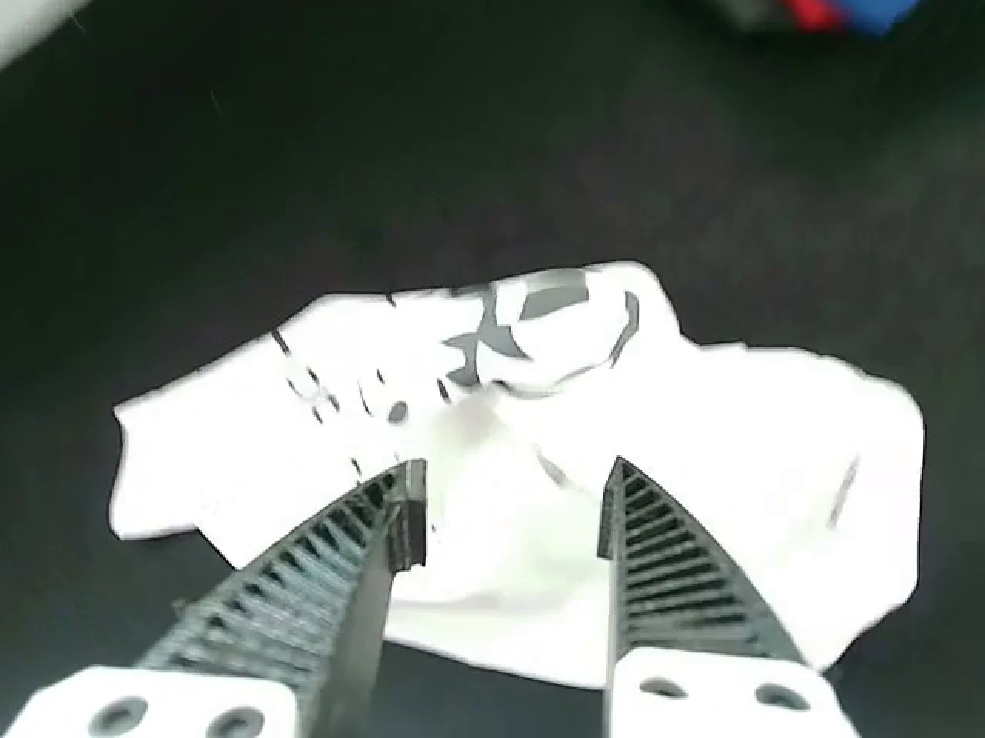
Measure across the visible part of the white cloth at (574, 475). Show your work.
Real span ≈ 32.2 cm
Endpoints: (119, 475), (919, 475)
Span in the image = 919 - 119 = 800 px
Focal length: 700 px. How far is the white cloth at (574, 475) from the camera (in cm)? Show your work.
Depth = focal length · real span / span in the image = 700 · 32.2 / 800 = 28.2 cm
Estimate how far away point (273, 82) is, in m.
0.370
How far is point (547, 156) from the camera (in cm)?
32.6
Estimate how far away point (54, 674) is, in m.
0.295
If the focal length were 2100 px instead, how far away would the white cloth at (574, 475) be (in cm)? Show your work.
Depth = focal length · real span / span in the image = 2100 · 32.2 / 800 = 84.5 cm
